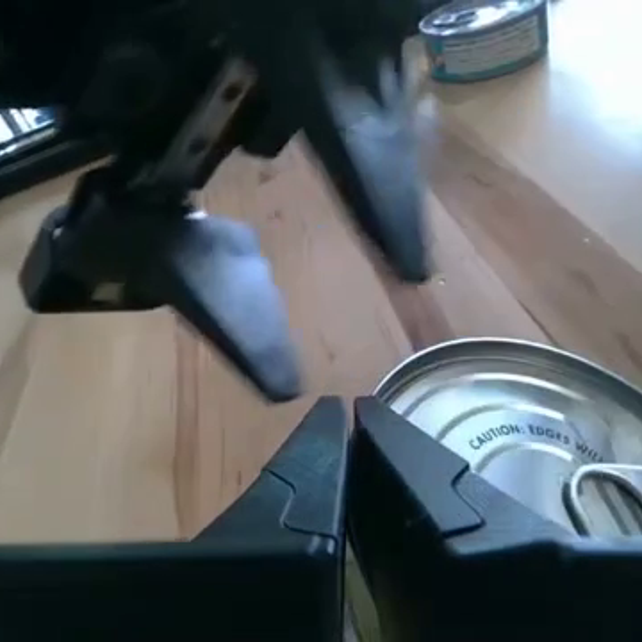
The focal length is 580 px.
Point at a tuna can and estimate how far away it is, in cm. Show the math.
Pixel: (485, 36)
Opposite edges: (425, 41), (546, 41)
Apparent size = 546 - 425 = 121 px
Real size ~ 7.9 cm
Distance = focal length * real size / apparent size = 580 * 7.9 / 121 = 37.9 cm
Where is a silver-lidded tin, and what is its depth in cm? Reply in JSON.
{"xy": [560, 434], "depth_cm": 14.2}
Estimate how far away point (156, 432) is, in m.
0.232
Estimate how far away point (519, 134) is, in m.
0.319
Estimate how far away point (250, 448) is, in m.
0.209
